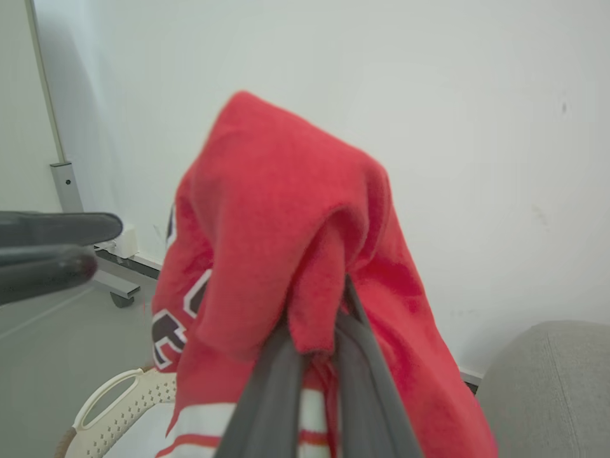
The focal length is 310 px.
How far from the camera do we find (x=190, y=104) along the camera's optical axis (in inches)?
28.38

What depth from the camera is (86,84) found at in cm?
85.0

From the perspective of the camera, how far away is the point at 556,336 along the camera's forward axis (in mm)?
358

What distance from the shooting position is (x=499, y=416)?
1.118 ft

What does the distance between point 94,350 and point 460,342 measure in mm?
835

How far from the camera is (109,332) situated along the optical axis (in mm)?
783

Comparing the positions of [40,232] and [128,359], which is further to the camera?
[128,359]

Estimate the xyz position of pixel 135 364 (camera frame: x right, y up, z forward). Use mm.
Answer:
(-386, -307, 695)

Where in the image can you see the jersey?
(277, 210)

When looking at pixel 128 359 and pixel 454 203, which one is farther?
pixel 128 359

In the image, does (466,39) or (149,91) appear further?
(149,91)

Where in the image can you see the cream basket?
[111, 401]

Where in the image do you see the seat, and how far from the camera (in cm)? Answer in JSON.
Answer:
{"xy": [550, 375], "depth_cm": 31.2}

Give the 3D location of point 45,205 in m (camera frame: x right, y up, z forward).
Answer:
(-0.620, 0.055, 0.762)

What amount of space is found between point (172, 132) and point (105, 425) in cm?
61.5

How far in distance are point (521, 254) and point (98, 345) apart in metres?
0.936

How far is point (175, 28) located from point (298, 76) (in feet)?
0.994

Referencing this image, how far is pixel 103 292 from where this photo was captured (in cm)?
93.4

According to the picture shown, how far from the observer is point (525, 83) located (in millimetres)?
429

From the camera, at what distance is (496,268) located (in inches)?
20.76
